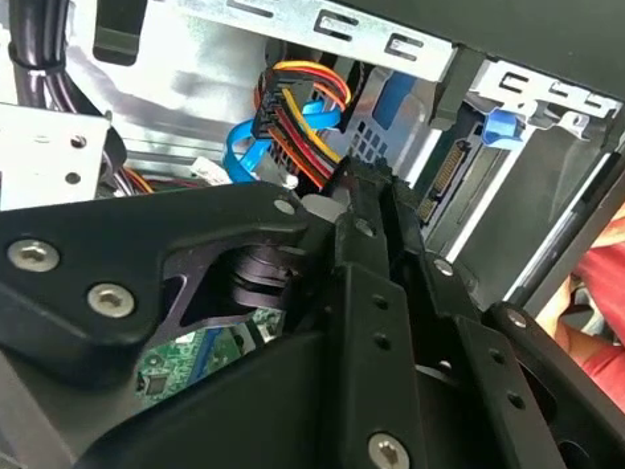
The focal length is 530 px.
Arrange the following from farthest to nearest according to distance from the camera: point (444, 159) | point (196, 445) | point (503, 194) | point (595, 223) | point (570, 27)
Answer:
point (503, 194)
point (595, 223)
point (444, 159)
point (570, 27)
point (196, 445)

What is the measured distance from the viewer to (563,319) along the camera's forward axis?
921 mm

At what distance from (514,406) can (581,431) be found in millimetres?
25

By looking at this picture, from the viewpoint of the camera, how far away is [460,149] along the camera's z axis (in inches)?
7.84

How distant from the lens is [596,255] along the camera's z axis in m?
0.716

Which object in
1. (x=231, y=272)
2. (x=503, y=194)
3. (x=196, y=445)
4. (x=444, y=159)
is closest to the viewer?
(x=196, y=445)

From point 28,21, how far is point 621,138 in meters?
0.215

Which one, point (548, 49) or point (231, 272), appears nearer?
point (231, 272)

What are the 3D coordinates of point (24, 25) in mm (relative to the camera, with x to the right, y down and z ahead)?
(-68, -49, 125)

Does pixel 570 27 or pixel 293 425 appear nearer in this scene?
pixel 293 425

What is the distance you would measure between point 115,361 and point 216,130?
0.893 feet

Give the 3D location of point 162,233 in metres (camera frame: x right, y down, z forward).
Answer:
(-0.025, 0.000, 0.087)

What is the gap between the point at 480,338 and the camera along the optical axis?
0.317 ft

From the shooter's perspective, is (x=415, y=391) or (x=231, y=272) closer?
(x=415, y=391)

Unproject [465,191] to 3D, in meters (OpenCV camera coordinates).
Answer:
(0.063, -0.018, 0.214)

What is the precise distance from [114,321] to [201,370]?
0.368 m

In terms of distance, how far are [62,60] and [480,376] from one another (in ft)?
0.420

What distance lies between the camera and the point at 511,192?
0.274 metres

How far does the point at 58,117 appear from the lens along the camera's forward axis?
120 mm

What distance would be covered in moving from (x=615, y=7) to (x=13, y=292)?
176mm

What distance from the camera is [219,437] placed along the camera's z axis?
0.064 metres

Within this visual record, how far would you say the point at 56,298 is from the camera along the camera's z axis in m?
0.067

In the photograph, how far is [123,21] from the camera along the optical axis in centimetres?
10.7
